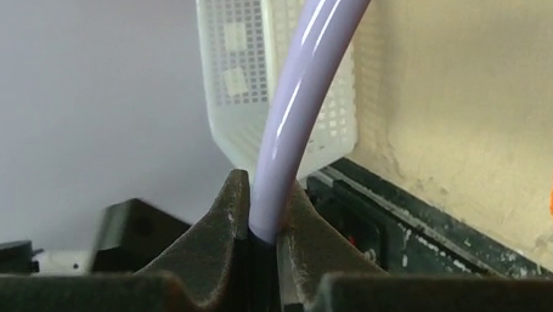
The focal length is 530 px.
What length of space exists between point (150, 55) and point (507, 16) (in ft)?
1.92

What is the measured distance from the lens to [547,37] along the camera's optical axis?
0.30m

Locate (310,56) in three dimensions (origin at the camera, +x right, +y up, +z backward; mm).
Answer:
(5, 15, -79)

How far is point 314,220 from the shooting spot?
0.10 meters

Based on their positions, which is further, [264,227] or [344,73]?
[344,73]

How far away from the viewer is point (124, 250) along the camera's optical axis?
195 millimetres

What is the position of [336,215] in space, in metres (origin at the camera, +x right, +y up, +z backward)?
(0.069, -0.068, -0.621)

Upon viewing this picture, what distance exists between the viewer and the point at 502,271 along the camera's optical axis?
0.38 m

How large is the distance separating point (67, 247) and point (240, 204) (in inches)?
31.60

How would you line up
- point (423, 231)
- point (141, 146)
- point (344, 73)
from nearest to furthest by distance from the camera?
1. point (423, 231)
2. point (344, 73)
3. point (141, 146)

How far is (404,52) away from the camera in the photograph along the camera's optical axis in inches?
17.86

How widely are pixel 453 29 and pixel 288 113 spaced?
33.7 centimetres

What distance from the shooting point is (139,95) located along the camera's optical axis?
0.81 metres

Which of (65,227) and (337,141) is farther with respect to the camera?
(65,227)

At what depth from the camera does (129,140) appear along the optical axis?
2.702 feet

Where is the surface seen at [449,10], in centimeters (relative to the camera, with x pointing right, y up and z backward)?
(12.7, 10.8, -38.5)

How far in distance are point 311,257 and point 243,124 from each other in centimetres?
69.8

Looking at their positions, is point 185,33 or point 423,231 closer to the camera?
point 423,231

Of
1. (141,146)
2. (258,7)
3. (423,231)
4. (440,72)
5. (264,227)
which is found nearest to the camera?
(264,227)

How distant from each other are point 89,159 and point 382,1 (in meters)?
0.53

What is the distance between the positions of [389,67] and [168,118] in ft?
1.46

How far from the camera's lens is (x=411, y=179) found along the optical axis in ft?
1.57

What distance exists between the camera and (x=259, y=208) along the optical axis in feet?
0.32
